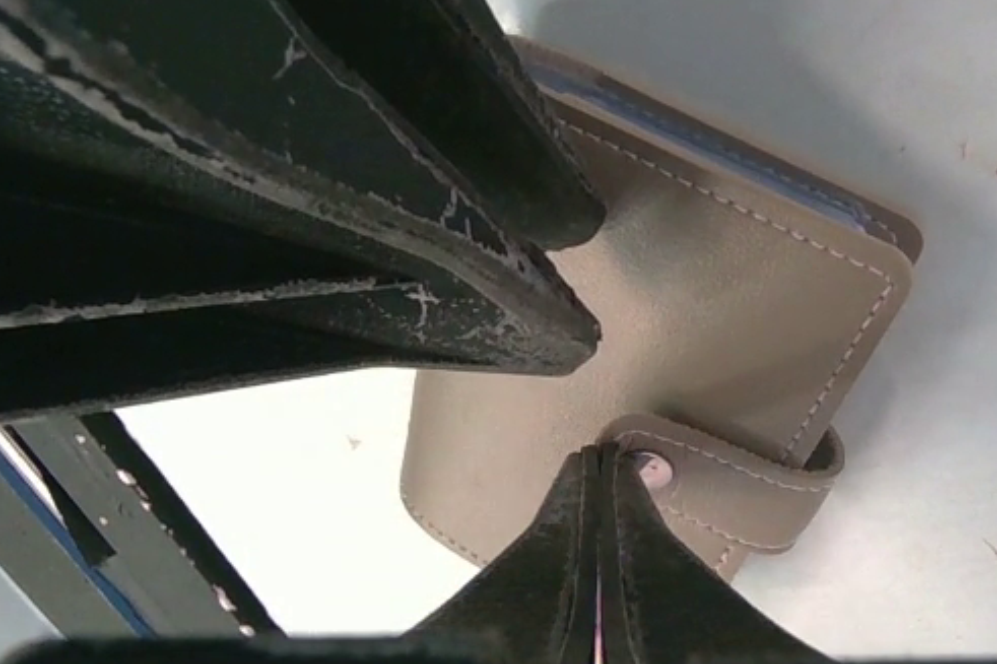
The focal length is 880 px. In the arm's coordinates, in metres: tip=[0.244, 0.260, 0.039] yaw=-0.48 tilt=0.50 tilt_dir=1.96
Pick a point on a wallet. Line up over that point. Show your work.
Wallet: at (742, 273)
Going straight down, the gripper lands at: (656, 380)
Error right in the image ≈ 0.019 m
Error up in the image ≈ 0.037 m
Image right, in the arm's axes = (cos(yaw), sin(yaw)) = (cos(-0.48), sin(-0.48)) = (0.887, -0.462)
Image up, in the arm's axes = (-sin(yaw), cos(yaw)) = (0.462, 0.887)
Move = error right × image right + error up × image up = 0.019 × (0.887, -0.462) + 0.037 × (0.462, 0.887) = (0.034, 0.024) m
New position = tip + move = (0.244, 0.260) + (0.034, 0.024) = (0.278, 0.284) m
Length of the move = √(0.034² + 0.024²) = 0.042 m
Lined up to begin with (within 0.02 m)? 0.042 ≥ 0.02, so no
